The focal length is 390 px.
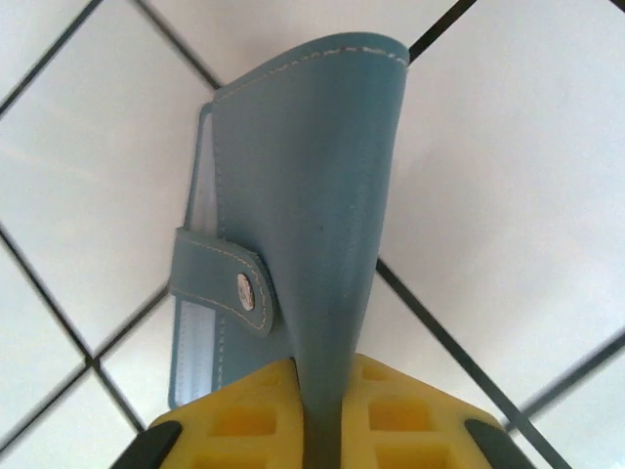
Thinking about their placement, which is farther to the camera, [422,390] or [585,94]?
[585,94]

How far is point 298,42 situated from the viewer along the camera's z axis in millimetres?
126

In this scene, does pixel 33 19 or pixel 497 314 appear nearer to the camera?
pixel 497 314

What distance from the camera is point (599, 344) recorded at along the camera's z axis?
0.10 metres

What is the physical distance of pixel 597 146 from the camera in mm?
107

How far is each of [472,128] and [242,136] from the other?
0.224 feet

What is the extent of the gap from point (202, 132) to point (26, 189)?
76 mm

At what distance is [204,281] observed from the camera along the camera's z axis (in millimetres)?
124

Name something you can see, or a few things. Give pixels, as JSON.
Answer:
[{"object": "slim blue-grey notebook", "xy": [293, 195]}]

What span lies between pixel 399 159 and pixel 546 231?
4.6 centimetres

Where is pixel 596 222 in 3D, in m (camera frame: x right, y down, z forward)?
(0.079, -0.005, 0.107)

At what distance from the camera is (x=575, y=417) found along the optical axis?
0.348 feet

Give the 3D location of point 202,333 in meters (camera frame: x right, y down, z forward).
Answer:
(-0.036, 0.031, 0.127)

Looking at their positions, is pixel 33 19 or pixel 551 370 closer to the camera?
pixel 551 370

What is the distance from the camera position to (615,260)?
10.5 cm

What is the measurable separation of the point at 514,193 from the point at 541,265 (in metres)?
0.02

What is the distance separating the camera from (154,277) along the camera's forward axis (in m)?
0.13

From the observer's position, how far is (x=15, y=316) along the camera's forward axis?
5.75 inches
